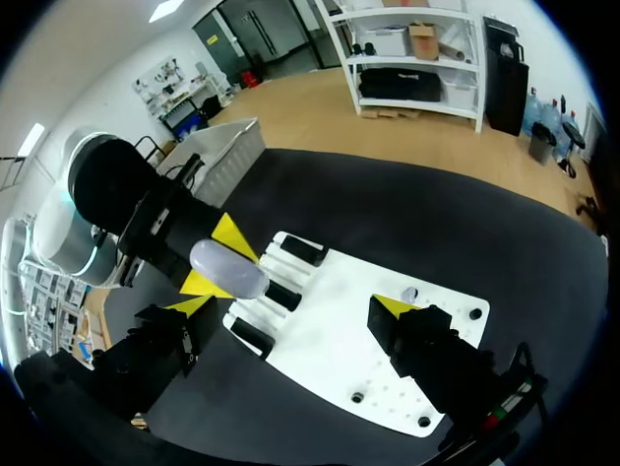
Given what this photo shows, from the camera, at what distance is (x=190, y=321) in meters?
0.069

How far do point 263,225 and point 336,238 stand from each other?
0.124m

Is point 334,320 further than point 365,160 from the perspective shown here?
No

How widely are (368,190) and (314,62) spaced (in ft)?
12.883

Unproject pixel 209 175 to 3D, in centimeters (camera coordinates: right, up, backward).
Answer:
(-18.7, 10.6, -34.6)

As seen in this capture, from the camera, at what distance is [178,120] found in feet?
9.518

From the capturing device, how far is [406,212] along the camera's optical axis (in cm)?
25.5

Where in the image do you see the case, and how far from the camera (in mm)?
(229,269), 113 mm

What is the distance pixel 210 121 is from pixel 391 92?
3.399m

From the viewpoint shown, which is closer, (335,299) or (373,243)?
(335,299)

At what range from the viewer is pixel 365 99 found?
155.8cm

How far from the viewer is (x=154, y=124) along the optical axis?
2.591m

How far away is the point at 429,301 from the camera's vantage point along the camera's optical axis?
18.6 centimetres

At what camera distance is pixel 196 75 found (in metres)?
2.812

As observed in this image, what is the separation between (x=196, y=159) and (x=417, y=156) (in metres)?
1.467

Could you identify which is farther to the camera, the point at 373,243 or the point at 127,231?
the point at 373,243

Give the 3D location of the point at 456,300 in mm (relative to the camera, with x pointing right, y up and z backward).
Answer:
(156, -73, -174)

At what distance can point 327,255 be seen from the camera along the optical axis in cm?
25.6
